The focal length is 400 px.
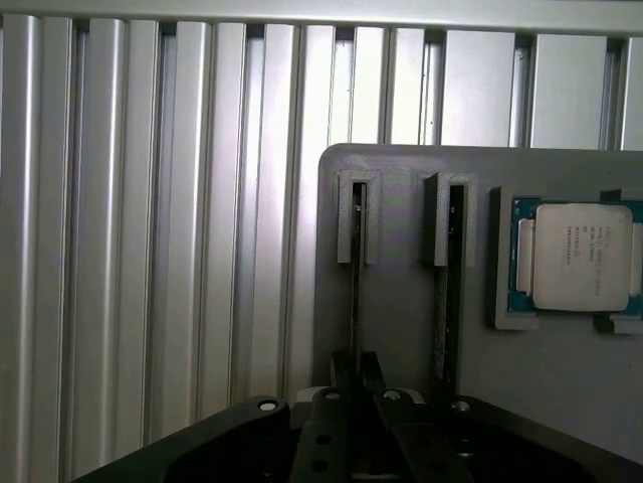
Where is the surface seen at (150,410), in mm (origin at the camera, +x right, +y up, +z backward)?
(-79, -76, -182)

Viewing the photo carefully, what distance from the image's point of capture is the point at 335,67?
178 mm

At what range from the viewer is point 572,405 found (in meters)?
0.168

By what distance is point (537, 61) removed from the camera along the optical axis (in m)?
0.173

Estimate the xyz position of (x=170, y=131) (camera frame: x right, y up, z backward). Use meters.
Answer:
(-0.069, 0.053, -0.181)

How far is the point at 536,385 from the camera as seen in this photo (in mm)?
168

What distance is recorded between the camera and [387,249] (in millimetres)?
168

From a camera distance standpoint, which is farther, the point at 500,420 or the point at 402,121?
the point at 402,121

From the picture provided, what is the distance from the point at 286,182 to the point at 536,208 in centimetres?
10.4

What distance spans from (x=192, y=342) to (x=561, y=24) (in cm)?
21.7

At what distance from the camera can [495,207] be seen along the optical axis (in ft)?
0.523

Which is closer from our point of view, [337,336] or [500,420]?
[500,420]

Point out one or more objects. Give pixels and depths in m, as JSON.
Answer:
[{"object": "ribbed aluminium table", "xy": [150, 251], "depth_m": 0.181}, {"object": "processor chip", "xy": [573, 257], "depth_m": 0.152}, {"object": "grey holder plate", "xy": [402, 331], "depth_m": 0.169}, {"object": "ram", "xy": [355, 287], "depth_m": 0.158}]

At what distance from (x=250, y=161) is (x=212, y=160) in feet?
0.057

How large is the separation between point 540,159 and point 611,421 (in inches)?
4.56

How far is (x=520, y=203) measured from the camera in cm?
15.6

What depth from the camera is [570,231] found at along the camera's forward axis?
15.2 cm
